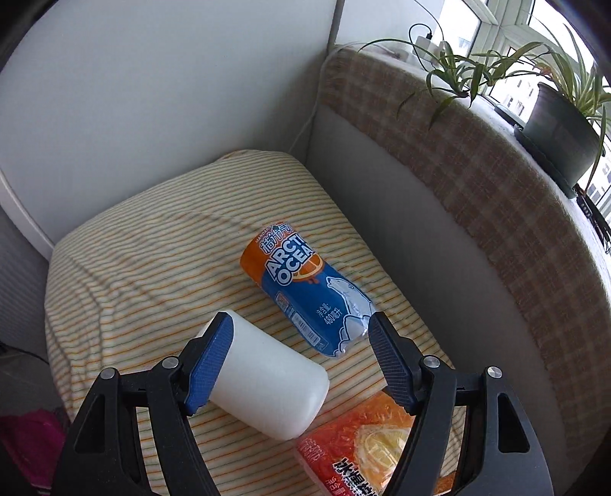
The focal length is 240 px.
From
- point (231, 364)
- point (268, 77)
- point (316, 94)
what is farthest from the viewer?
point (316, 94)

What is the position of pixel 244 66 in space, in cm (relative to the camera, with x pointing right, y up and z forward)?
(-9.3, 30.6, 28.6)

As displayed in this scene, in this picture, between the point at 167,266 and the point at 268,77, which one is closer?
the point at 167,266

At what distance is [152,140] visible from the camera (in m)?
0.305

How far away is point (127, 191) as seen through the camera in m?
0.344

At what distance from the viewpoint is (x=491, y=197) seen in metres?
0.214

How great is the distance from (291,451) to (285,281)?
160mm

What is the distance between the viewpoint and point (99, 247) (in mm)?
232

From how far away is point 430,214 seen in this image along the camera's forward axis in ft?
1.018

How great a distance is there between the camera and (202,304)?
22.4 centimetres

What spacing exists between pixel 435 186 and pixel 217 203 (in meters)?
0.303

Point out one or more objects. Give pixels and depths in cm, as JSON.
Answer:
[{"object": "blue-orange Arctic Ocean bottle", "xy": [306, 294], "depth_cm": 18.2}]

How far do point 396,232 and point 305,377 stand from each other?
0.312 meters

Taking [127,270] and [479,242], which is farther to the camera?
[479,242]

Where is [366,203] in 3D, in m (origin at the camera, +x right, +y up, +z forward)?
(0.121, 0.092, 0.421)

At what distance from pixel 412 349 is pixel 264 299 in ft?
0.585

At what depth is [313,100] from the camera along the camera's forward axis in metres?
0.410

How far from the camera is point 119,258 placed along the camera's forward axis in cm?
23.0
